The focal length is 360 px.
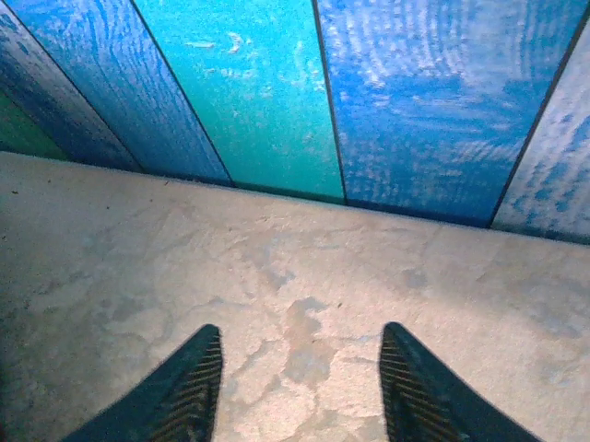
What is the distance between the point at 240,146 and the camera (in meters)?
0.248

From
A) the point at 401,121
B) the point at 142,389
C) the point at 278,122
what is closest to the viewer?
the point at 142,389

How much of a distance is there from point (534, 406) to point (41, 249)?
339 millimetres

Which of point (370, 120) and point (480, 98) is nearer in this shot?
point (480, 98)

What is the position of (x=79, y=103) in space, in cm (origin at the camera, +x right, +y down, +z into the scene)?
(-16.3, -8.7, 27.0)

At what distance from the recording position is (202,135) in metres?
0.252

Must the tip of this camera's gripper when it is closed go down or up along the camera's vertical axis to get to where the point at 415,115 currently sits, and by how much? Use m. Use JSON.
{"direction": "up", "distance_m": 0.083}

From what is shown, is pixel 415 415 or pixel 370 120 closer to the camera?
pixel 415 415

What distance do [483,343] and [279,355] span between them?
10.7 centimetres

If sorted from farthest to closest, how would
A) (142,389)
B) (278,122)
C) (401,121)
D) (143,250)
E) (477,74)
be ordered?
(143,250)
(278,122)
(401,121)
(477,74)
(142,389)

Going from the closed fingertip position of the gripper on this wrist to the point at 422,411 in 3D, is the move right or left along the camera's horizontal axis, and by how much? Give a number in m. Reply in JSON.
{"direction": "right", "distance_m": 0.021}

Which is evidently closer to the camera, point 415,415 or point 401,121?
point 415,415

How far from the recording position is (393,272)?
210 millimetres

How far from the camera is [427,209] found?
23.5 centimetres

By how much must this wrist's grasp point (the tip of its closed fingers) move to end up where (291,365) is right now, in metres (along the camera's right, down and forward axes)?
(-0.003, 0.048, 0.103)

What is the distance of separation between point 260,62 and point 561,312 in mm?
197

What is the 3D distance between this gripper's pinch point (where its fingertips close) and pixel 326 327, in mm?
113

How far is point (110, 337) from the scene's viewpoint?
9.15 inches

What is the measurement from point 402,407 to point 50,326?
26.0cm

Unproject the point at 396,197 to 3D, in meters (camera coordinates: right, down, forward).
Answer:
(0.066, -0.014, 0.235)

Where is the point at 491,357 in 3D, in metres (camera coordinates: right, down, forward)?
(0.098, 0.069, 0.178)

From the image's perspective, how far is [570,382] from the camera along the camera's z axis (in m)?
0.165

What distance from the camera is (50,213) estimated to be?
0.990 feet

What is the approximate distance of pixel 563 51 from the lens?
0.130m

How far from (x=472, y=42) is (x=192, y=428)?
0.157m

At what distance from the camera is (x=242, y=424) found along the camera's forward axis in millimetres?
189

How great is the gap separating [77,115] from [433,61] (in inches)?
10.57
